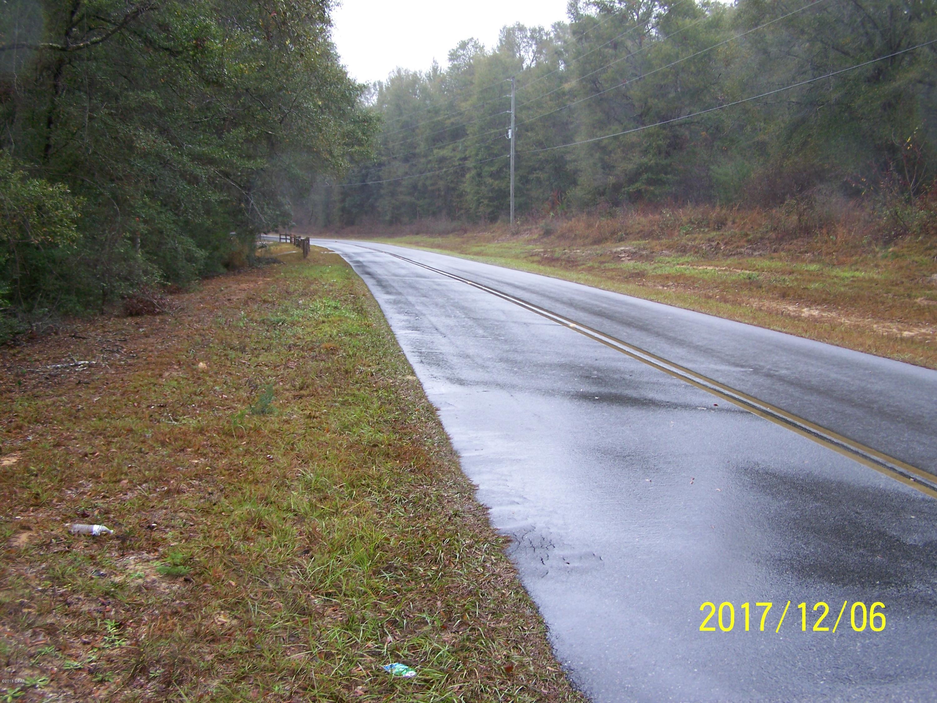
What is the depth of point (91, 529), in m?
5.15
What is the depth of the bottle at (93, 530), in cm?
517.8
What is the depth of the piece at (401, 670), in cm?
355.4
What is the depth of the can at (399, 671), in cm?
355.4
